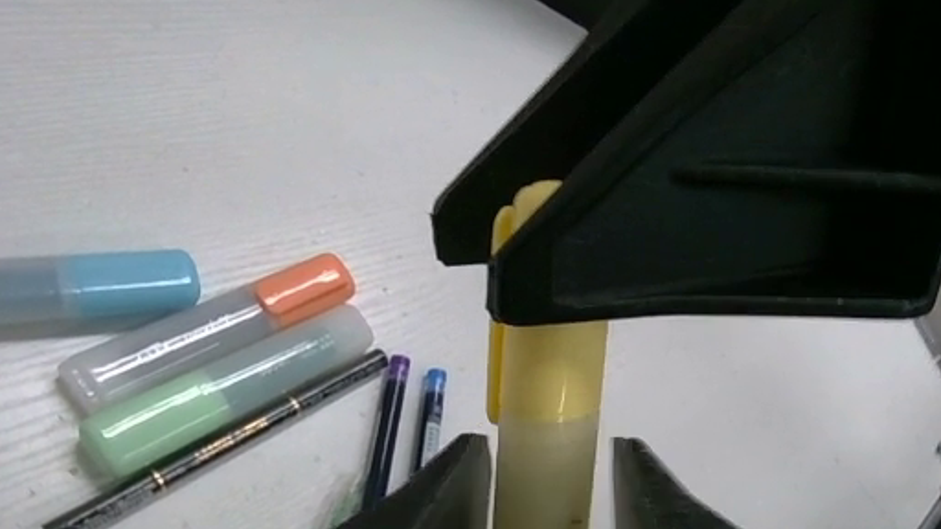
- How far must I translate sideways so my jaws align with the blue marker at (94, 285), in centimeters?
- Left: 16.6 centimeters
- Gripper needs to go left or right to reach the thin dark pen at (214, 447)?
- Left
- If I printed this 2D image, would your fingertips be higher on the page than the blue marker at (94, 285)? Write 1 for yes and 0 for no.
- 0
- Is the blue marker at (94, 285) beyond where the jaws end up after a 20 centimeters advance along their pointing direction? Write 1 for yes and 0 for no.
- 0
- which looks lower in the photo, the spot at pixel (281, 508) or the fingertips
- The spot at pixel (281, 508)
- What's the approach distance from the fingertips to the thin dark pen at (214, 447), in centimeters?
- 6.6 centimeters
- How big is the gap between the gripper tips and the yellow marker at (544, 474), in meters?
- 0.019 meters
